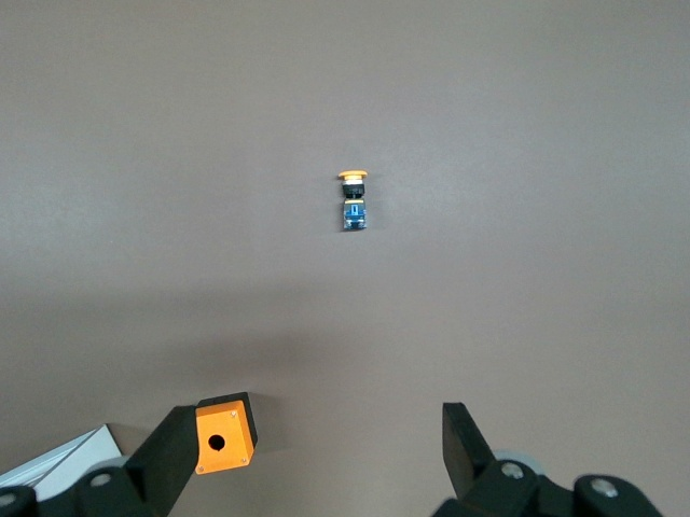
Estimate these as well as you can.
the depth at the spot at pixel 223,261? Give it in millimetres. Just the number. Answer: 588
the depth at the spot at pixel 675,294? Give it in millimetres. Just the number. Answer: 599
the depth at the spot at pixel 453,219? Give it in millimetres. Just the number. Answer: 587
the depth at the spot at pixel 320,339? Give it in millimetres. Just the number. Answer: 600
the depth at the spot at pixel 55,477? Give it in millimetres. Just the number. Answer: 480
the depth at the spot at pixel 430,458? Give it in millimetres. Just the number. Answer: 617
